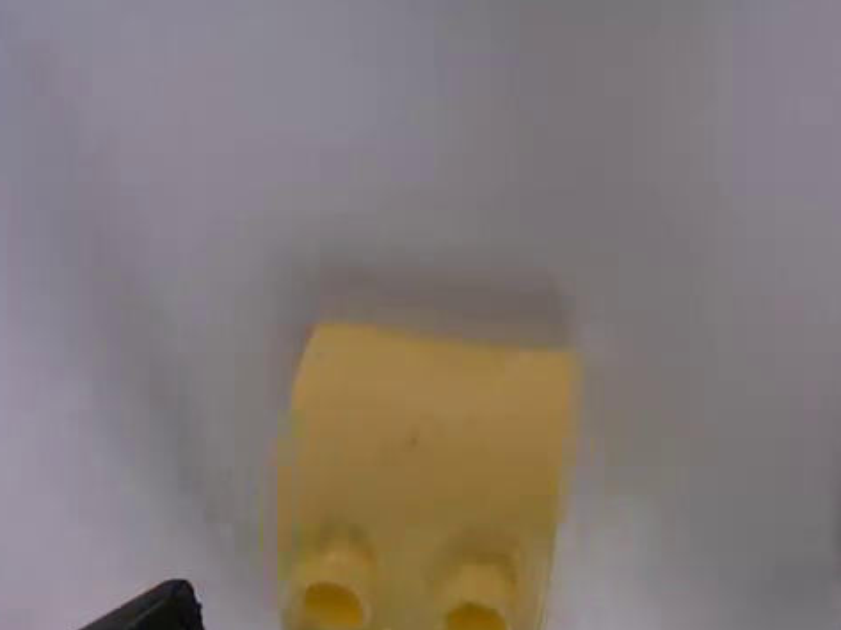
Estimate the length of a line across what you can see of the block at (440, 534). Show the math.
Physical size: about 3.2 cm
Endpoints: (278, 515), (553, 548)
Size in pixels = sqrt((553 - 278)^2 + (548 - 515)^2) = 277 px
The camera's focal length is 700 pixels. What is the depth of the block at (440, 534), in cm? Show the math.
Depth = focal length * physical size / size in pixels = 700 * 3.2 / 277 = 8.1 cm
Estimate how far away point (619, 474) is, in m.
0.10
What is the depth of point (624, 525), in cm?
10.3
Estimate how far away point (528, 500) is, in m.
0.08
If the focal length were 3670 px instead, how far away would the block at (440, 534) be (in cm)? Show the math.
Depth = focal length * physical size / size in pixels = 3670 * 3.2 / 277 = 42.4 cm
